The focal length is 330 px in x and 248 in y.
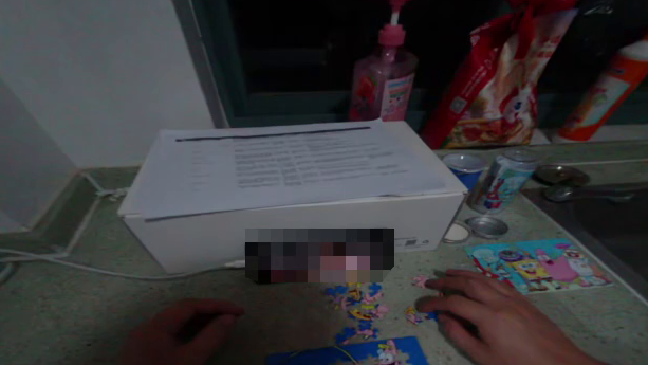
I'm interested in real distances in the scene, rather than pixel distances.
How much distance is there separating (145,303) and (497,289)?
0.376m

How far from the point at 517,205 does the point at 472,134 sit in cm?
16.8

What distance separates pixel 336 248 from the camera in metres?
0.350

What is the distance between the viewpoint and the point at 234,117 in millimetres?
620

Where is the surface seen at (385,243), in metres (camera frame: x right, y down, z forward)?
(0.070, 0.090, 0.357)

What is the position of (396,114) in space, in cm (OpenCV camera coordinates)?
(11.5, -13.4, 56.3)

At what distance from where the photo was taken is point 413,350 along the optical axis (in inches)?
10.93

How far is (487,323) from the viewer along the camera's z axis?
253mm

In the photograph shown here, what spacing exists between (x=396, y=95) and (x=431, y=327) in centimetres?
43.1

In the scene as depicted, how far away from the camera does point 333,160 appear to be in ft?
1.329

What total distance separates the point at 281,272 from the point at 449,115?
442 millimetres

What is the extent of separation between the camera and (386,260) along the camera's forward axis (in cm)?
35.3

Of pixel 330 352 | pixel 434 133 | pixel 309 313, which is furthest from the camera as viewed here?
pixel 434 133

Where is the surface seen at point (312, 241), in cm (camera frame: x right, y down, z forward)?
(-1.2, 8.5, 35.0)

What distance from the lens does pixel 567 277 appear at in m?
0.365

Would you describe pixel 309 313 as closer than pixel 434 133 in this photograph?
Yes

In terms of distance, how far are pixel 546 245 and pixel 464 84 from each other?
1.098ft

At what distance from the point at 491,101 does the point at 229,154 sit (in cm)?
39.3

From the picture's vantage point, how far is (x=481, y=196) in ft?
1.620

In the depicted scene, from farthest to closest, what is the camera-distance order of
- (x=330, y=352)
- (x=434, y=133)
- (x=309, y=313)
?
(x=434, y=133)
(x=309, y=313)
(x=330, y=352)

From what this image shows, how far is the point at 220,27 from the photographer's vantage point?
1.839 ft
